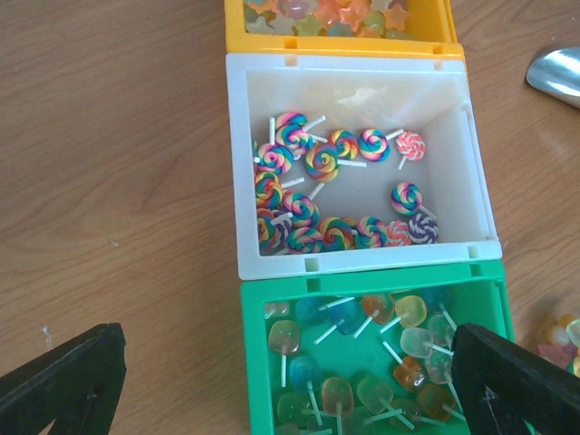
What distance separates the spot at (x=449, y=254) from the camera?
Close to 185 millimetres.

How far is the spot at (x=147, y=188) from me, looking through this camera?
I'd estimate 244 millimetres.

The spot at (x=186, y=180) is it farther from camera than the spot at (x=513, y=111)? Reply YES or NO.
NO.

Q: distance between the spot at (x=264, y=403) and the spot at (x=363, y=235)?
Close to 131 millimetres.

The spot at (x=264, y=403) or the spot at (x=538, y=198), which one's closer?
The spot at (x=264, y=403) is closer to the camera.

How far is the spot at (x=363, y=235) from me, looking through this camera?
Approximately 246 millimetres.

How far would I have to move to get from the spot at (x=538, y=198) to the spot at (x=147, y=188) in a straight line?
roughly 312 millimetres

